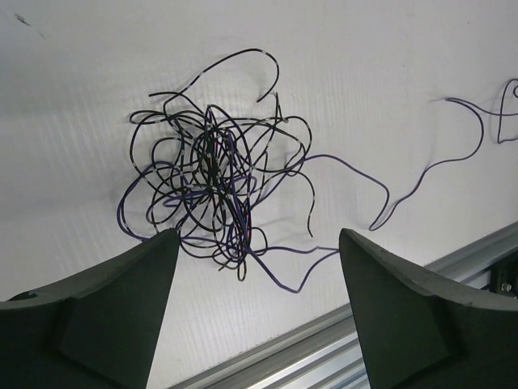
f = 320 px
**Along the approach axis only, how far from the fingertips to the aluminium rail at (330, 327) (millimeters)? Digits only.**
29

**Which way, and how far, should the hand shift sideways to be centered on the aluminium rail at (330, 327) (millimeters)?**
87 to the right

